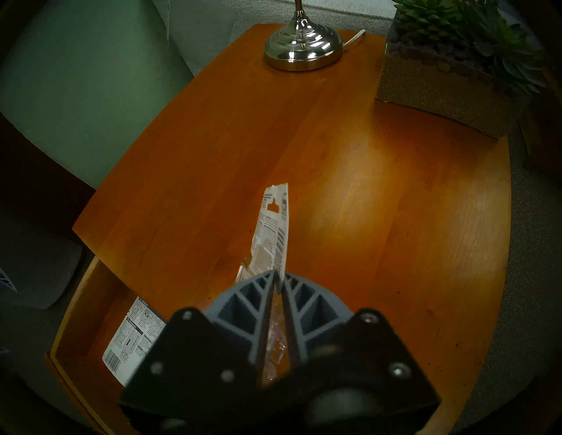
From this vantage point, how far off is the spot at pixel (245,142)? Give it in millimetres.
302
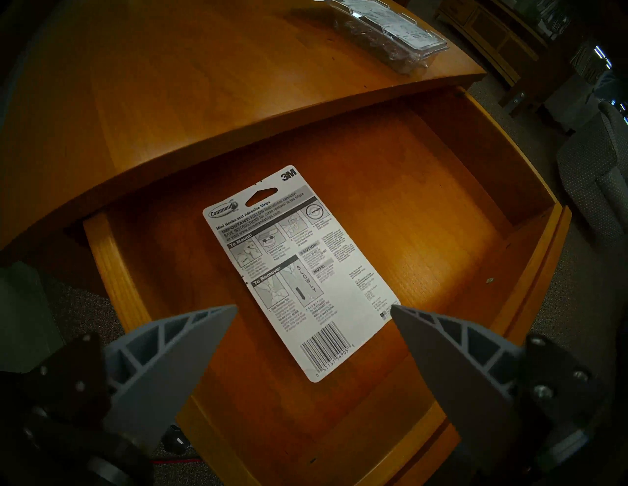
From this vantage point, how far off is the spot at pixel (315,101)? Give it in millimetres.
163
